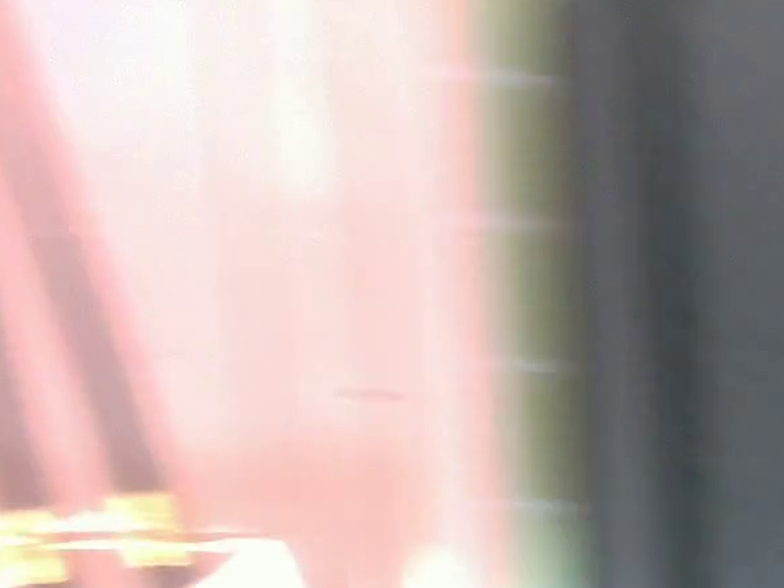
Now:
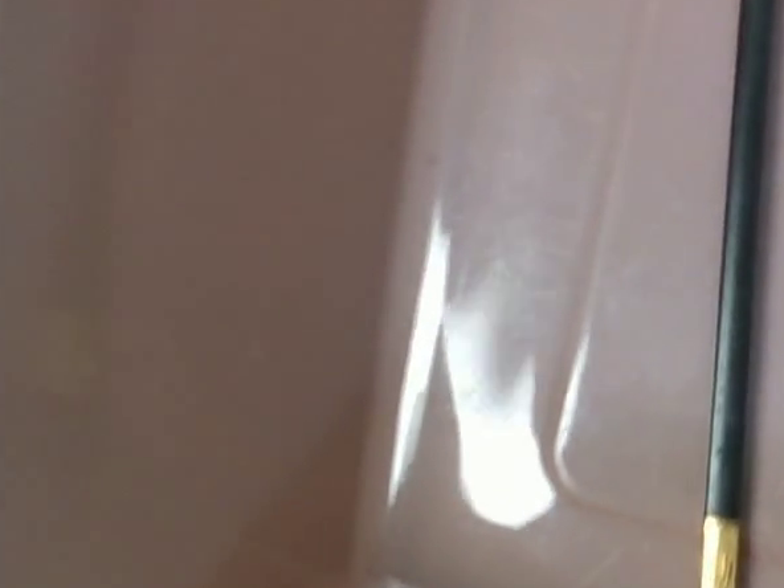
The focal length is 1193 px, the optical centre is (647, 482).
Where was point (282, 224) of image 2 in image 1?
out of view
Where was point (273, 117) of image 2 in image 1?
out of view
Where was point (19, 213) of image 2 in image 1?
out of view
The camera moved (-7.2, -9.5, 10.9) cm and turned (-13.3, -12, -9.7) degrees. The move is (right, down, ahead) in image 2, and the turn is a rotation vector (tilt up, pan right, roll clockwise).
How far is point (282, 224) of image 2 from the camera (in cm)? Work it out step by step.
Match in image 1: out of view, so can't triangulate
Depth ≈ 19.1 cm
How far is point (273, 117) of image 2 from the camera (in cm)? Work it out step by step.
Match in image 1: out of view, so can't triangulate
Depth ≈ 18.1 cm
